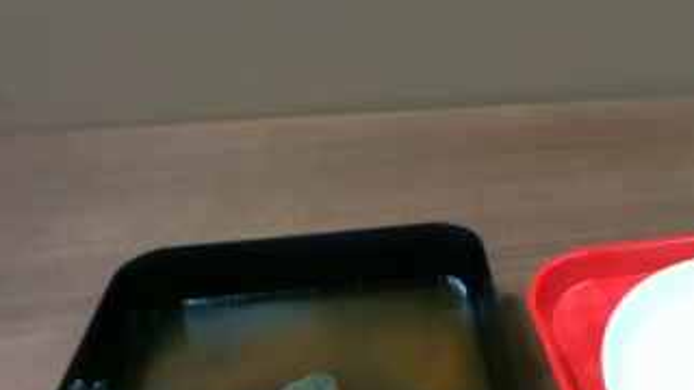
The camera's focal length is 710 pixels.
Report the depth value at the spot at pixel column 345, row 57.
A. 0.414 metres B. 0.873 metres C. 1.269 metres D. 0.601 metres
D.
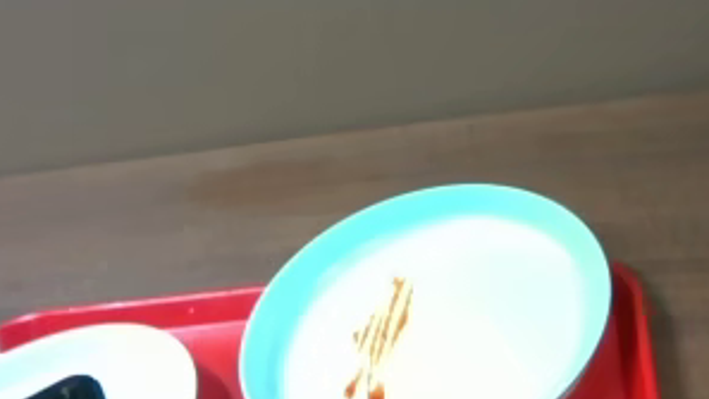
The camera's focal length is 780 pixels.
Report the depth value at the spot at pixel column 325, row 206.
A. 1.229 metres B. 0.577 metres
B.
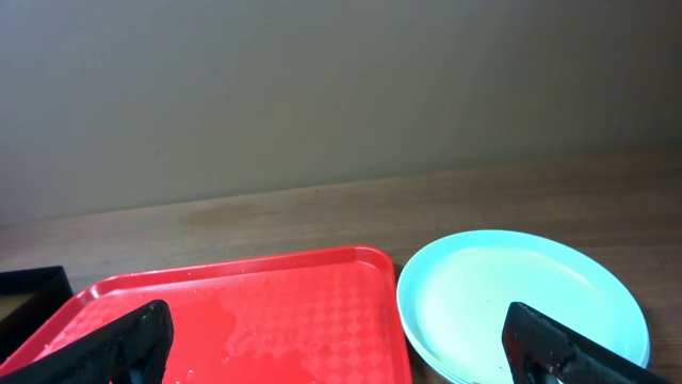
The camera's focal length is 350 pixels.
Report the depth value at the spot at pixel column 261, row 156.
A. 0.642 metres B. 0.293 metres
A.
